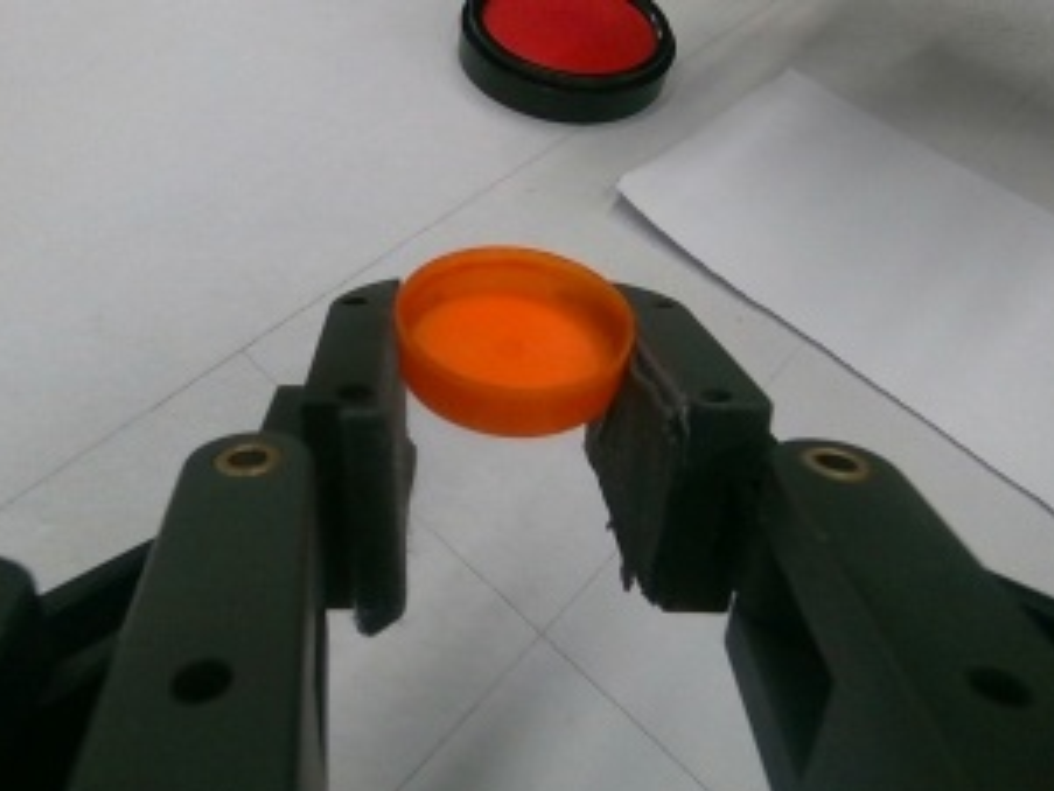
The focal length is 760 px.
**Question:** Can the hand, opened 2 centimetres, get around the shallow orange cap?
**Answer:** nope

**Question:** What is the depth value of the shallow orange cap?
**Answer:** about 11.0 centimetres

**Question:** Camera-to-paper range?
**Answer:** about 20.0 centimetres

